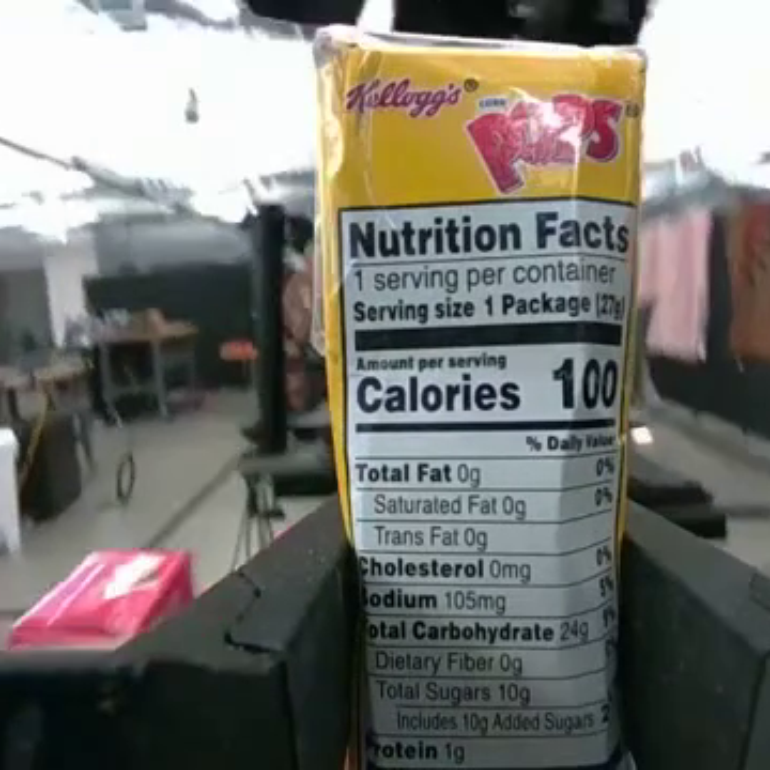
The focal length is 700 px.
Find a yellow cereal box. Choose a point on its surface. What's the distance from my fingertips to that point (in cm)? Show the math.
Where the fingertips would meet: at (476, 512), depth ~ 11.0 cm
Yellow cereal box: at (480, 135), depth ~ 7.7 cm
Forward = object depth - fingertip depth = 7.7 - 11.0 = -3.3 cm
Right of the fingertips ~ -0.3 cm
Down from the fingertips ~ -4.7 cm
Distance = sqrt(forward**2 + right**2 + down**2) = sqrt((-3.3)**2 + (-0.3)**2 + (-4.7)**2) = 5.8 cm
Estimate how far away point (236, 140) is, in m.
4.45
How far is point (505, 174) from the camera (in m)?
0.08
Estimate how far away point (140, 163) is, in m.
4.38
